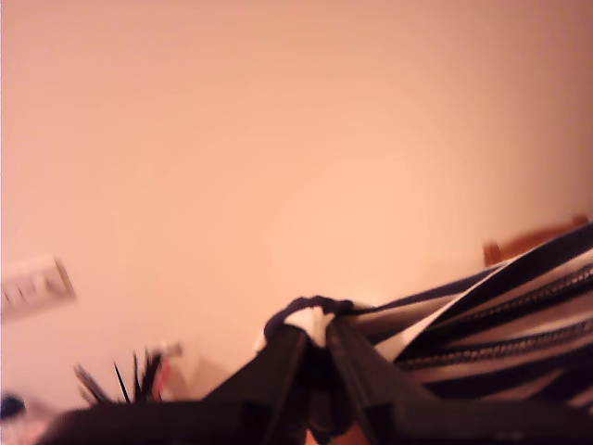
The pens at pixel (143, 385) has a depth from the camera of 861 millimeters.
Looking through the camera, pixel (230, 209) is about 929 millimeters away.
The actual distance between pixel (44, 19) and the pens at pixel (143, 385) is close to 716 millimeters.
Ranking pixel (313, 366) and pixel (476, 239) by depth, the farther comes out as pixel (476, 239).
